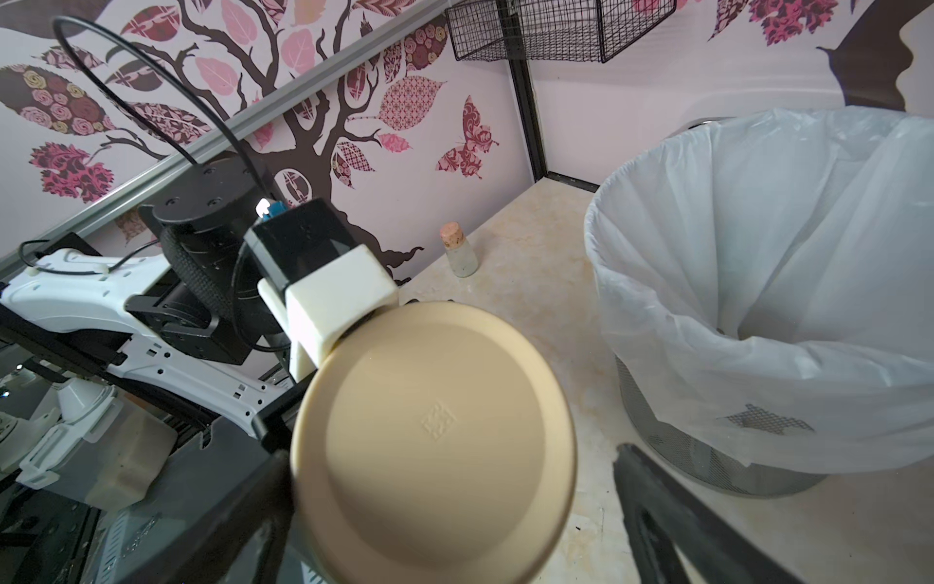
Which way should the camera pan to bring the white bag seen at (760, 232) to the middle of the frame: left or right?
right
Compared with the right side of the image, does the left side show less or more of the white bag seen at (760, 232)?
less
